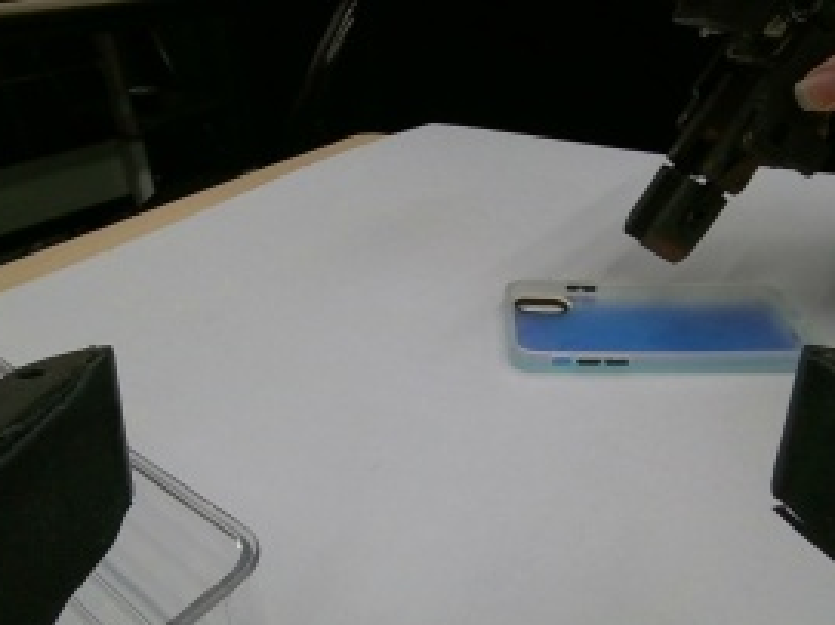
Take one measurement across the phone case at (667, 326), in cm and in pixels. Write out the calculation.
Physical span: about 14.9 cm
Edge pixels: (509, 326), (799, 326)
Span in pixels = 799 - 509 = 290 px
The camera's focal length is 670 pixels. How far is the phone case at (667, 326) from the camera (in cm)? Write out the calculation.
Depth = focal length * physical span / span in pixels = 670 * 14.9 / 290 = 34.4 cm
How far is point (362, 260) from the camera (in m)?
0.436
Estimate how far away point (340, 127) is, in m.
0.921
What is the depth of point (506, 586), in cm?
21.8
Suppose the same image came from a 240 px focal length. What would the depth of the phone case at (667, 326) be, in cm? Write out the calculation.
Depth = focal length * physical span / span in pixels = 240 * 14.9 / 290 = 12.3 cm
